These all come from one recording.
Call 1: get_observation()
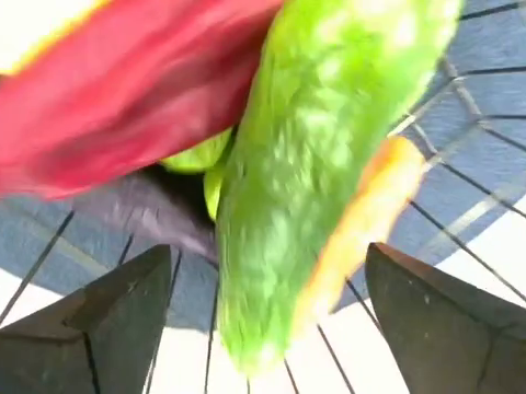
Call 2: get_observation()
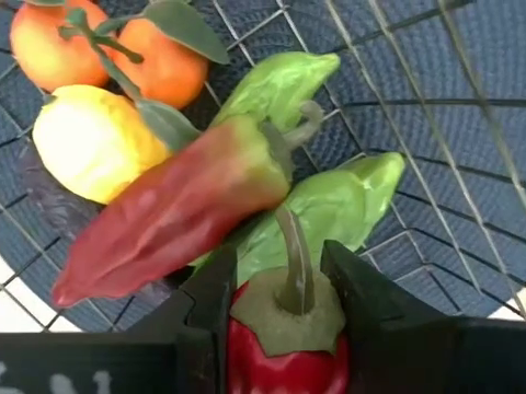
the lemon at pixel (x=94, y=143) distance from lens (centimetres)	15
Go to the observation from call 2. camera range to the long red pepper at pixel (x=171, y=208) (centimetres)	14
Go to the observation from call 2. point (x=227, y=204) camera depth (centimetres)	14
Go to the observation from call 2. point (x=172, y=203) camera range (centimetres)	14
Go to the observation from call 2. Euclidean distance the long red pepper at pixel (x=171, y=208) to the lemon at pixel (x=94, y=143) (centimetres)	5
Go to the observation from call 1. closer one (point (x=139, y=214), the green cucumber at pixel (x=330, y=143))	green cucumber at pixel (x=330, y=143)
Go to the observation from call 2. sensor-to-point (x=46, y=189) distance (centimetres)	17
